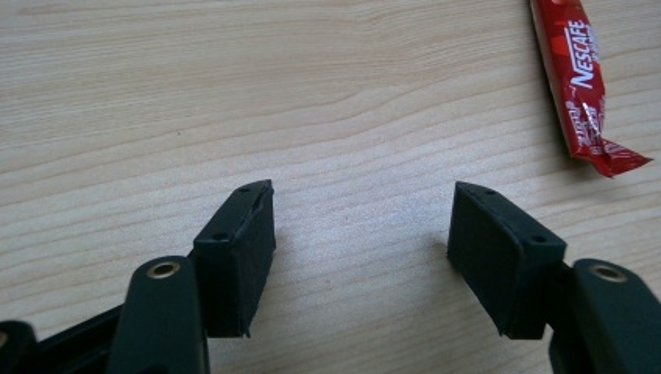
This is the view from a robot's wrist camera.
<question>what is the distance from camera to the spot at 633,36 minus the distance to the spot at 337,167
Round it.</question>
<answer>4 cm</answer>
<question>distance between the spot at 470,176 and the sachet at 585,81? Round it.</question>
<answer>6 cm</answer>
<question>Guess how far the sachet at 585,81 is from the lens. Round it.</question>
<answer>12 cm</answer>
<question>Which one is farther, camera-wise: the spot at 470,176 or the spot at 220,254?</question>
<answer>the spot at 470,176</answer>
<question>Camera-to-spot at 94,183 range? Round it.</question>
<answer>12 cm</answer>
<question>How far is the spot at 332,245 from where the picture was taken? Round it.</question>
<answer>11 cm</answer>
